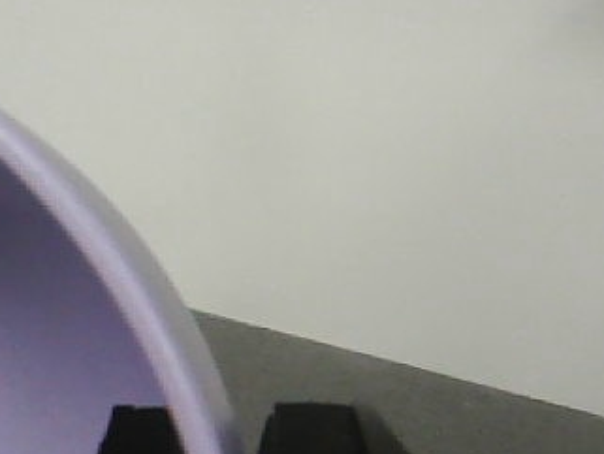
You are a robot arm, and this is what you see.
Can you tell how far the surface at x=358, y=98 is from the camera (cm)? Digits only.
65.0
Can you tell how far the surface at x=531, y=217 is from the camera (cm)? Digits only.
64.1
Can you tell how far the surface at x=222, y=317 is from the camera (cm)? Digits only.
73.7
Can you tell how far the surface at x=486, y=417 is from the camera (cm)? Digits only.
64.8
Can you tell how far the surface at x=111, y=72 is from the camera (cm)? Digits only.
69.8
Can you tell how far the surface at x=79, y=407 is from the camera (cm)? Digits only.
14.3
